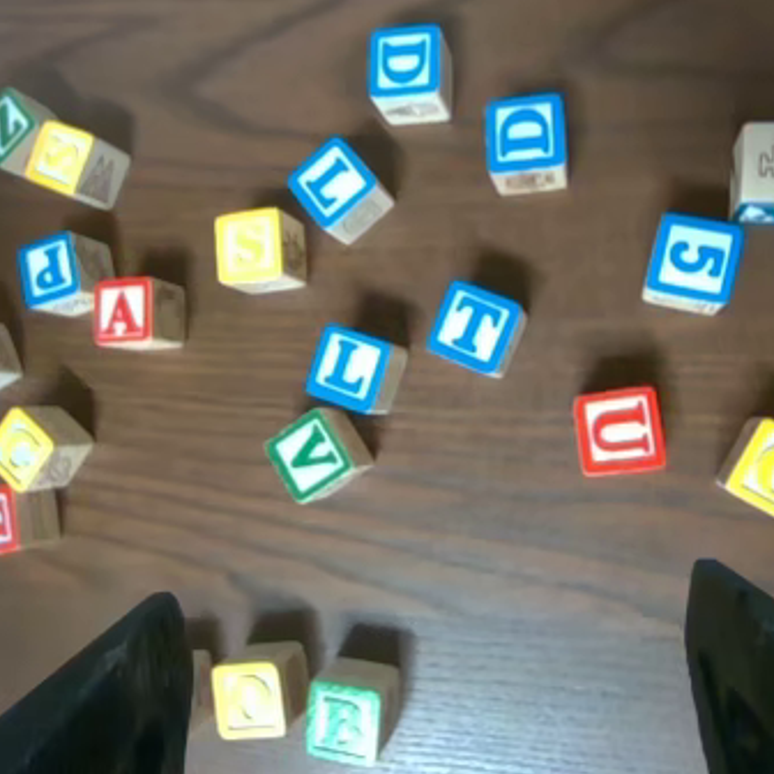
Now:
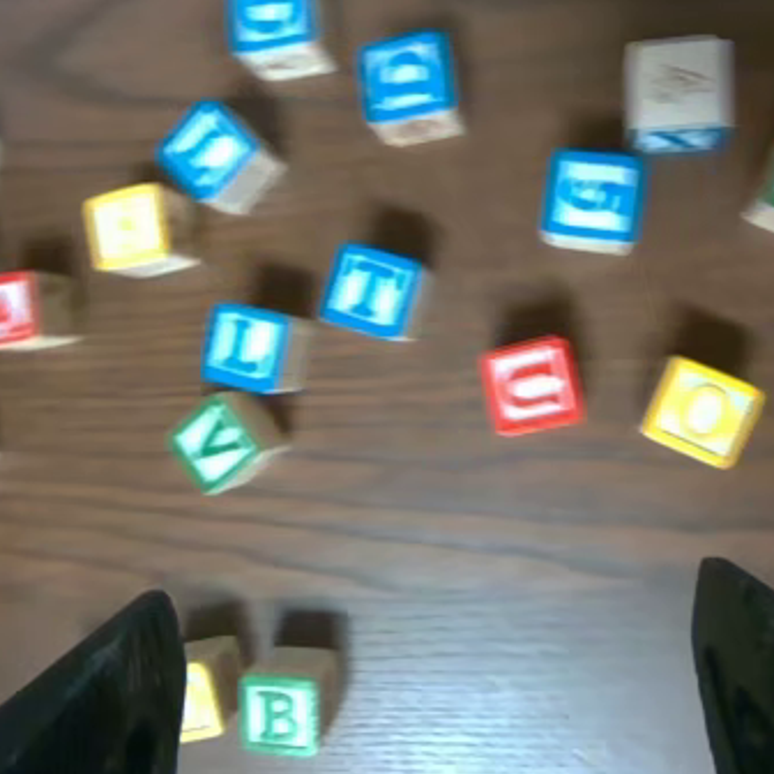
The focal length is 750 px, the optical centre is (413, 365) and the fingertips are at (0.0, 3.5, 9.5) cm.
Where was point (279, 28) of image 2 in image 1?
[410, 78]
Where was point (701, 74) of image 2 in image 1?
out of view
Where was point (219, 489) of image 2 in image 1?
[309, 499]
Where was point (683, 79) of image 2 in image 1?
out of view
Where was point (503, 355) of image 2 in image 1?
[595, 399]
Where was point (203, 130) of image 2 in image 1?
[330, 163]
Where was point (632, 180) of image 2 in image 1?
[729, 247]
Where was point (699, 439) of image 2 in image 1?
out of view
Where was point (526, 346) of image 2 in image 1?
[618, 393]
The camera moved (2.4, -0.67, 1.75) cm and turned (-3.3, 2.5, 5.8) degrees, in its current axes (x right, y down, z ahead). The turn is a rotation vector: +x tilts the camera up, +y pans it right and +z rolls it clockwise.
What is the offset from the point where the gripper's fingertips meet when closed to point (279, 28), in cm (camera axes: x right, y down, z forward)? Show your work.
Match in image 1: (410, 78)
Lens distortion: small
Without the rotation = (410, 78) rotated by (3.3, -2.5, -5.8) degrees = (345, 30)
Disparity in x = 345 - 279 = 66 px
Pixels from centre = 345 - 413 = -68 px
Depth = (focal length × move right - pixels from centre × move ahead) / disparity = (750 × 2.4 - (-68) × 1.75) / 66 = (1800 - (-119)) / 66 = 1919 / 66 = 29.1 cm
Right of the camera = (x - centre x) × depth / focal length = (279 - 413) × 29.1 / 750 = -5.2 cm
Down from the camera = (y - centre y) × depth / focal length = (28 - 365) × 29.1 / 750 = -13.1 cm
From the fingertips = (right, down, depth) - fingertips = (-5.2, -13.1, 29.1) - (0.0, 3.5, 9.5) = (-5.2, -16.6, 19.6) cm
Between the fingers? no
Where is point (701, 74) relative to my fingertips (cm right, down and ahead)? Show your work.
Match in image 1: out of view, so can't triangulate
Depth by eye ≈ 25.4 cm
Right of the camera = (x - centre x) × depth / focal length = (701 - 413) × 25.4 / 750 = 9.8 cm
Down from the camera = (y - centre y) × depth / focal length = (74 - 365) × 25.4 / 750 = -9.9 cm
From the fingertips = (right, down, depth) - fingertips = (9.8, -9.9, 25.4) - (0.0, 3.5, 9.5) = (9.8, -13.4, 15.9) cm
Between the fingers? no
